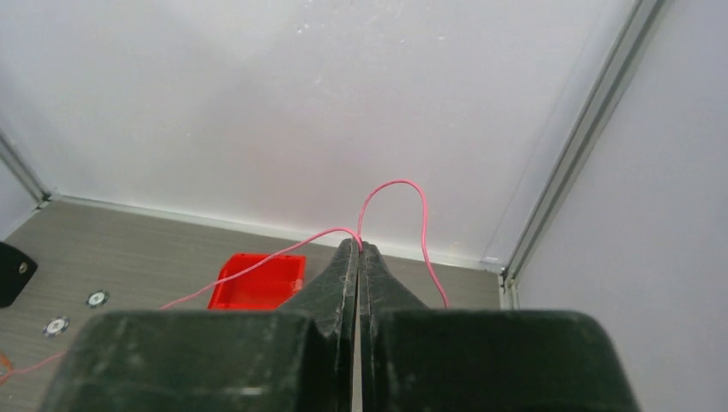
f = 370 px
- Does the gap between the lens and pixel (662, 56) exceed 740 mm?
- Nope
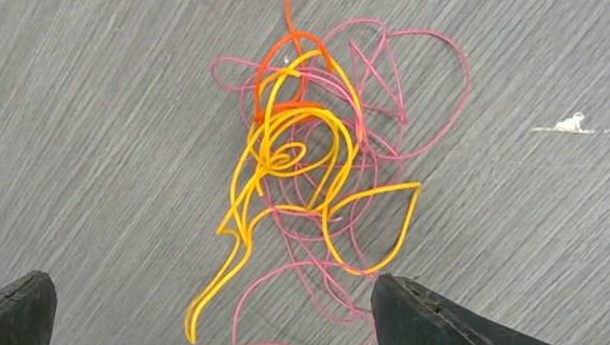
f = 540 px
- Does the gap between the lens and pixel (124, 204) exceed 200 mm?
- Yep
